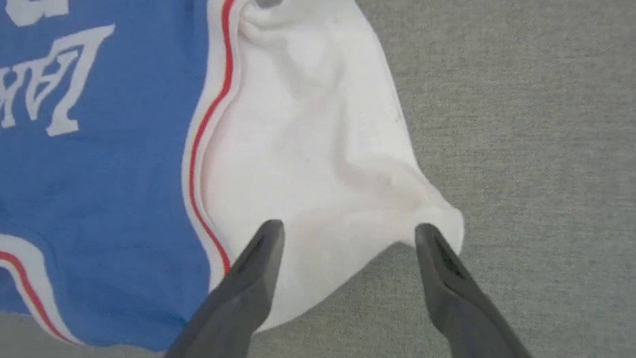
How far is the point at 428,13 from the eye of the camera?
0.150 metres

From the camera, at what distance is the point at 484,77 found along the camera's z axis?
142mm

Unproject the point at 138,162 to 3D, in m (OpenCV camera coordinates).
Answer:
(-0.090, -0.008, 0.173)

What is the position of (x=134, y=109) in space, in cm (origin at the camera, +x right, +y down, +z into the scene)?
(-9.3, -3.5, 17.6)

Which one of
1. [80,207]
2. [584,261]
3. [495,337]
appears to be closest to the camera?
[495,337]

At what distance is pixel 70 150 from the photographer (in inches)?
7.27

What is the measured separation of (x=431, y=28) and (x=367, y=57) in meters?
0.032

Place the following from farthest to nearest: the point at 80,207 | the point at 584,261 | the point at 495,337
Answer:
1. the point at 80,207
2. the point at 584,261
3. the point at 495,337

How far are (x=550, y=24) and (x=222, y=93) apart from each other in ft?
0.487

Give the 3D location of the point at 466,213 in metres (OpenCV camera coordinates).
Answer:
(0.064, 0.015, 0.139)

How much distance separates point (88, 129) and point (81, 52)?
0.044 metres

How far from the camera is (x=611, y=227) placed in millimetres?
126

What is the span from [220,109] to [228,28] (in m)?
0.037

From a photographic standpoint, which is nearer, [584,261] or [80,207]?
[584,261]

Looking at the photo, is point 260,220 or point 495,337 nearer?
point 495,337

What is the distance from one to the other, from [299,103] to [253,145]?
0.029 metres

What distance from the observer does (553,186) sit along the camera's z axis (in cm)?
13.3

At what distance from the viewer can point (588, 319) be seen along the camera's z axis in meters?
0.125

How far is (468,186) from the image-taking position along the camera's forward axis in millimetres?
140

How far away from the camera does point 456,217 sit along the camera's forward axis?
133 millimetres

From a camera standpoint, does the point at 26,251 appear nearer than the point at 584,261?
No

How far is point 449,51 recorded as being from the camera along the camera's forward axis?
0.146 metres
